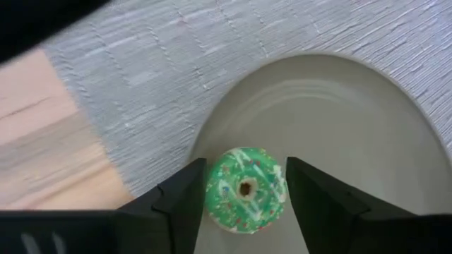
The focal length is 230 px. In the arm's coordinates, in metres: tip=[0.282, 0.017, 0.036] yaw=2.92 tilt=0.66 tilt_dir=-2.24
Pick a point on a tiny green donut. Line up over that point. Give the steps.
Tiny green donut: pixel (247, 187)
Spot straight below the gripper: (234, 171)
Error right in the image ≈ 0.009 m
Error up in the image ≈ -0.008 m
Image right, in the arm's axes = (cos(yaw), sin(yaw)) = (cos(2.92), sin(2.92)) = (-0.976, 0.220)
Image up, in the arm's axes = (-sin(yaw), cos(yaw)) = (-0.220, -0.976)
Move = error right × image right + error up × image up = 0.009 × (-0.976, 0.220) + (-0.008) × (-0.220, -0.976) = (-0.007, 0.010) m
New position = tip + move = (0.282, 0.017) + (-0.007, 0.010) = (0.275, 0.027) m
Length of the move = √((-0.007)² + 0.010²) = 0.012 m
Lined up to begin with (within 0.02 m)? 0.012 < 0.02, so yes
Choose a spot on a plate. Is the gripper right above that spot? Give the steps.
Plate: pixel (316, 109)
Spot straight below the gripper: (234, 171)
Error right in the image ≈ 0.067 m
Error up in the image ≈ 0.047 m
Image right, in the arm's axes = (cos(yaw), sin(yaw)) = (cos(2.92), sin(2.92)) = (-0.976, 0.220)
Image up, in the arm's axes = (-sin(yaw), cos(yaw)) = (-0.220, -0.976)
Move = error right × image right + error up × image up = 0.067 × (-0.976, 0.220) + 0.047 × (-0.220, -0.976) = (-0.076, -0.031) m
New position = tip + move = (0.282, 0.017) + (-0.076, -0.031) = (0.206, -0.014) m
Length of the move = √((-0.076)² + (-0.031)²) = 0.082 m
Lined up (within 0.02 m)? 0.082 ≥ 0.02, so no
